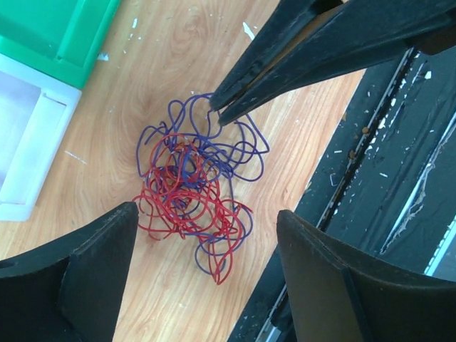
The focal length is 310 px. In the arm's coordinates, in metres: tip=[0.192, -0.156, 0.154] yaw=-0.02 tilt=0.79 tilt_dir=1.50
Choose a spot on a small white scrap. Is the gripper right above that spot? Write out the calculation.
Small white scrap: at (247, 28)
Going straight down, the gripper lands at: (201, 180)
Offset right in the image ~ 0.040 m
Offset up in the image ~ 0.140 m
Image right, in the arm's axes = (cos(yaw), sin(yaw)) = (cos(-0.02), sin(-0.02)) = (1.000, -0.020)
Image up, in the arm's axes = (-sin(yaw), cos(yaw)) = (0.020, 1.000)
Move = offset right * image right + offset up * image up = 0.040 * (1.000, -0.020) + 0.140 * (0.020, 1.000) = (0.043, 0.139) m
Target = tip + move = (0.192, -0.156) + (0.043, 0.139) = (0.235, -0.017) m
Length of the move = sqrt(0.043**2 + 0.139**2) = 0.145 m
Lined up (within 0.02 m)? 0.145 >= 0.02, so no
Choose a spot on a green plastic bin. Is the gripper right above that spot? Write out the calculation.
Green plastic bin: at (45, 32)
Going straight down, the gripper lands at: (201, 180)
Offset right in the image ~ -0.138 m
Offset up in the image ~ 0.128 m
Image right, in the arm's axes = (cos(yaw), sin(yaw)) = (cos(-0.02), sin(-0.02)) = (1.000, -0.020)
Image up, in the arm's axes = (-sin(yaw), cos(yaw)) = (0.020, 1.000)
Move = offset right * image right + offset up * image up = -0.138 * (1.000, -0.020) + 0.128 * (0.020, 1.000) = (-0.135, 0.131) m
Target = tip + move = (0.192, -0.156) + (-0.135, 0.131) = (0.057, -0.025) m
Length of the move = sqrt((-0.135)**2 + 0.131**2) = 0.188 m
Lined up (within 0.02 m)? 0.188 >= 0.02, so no
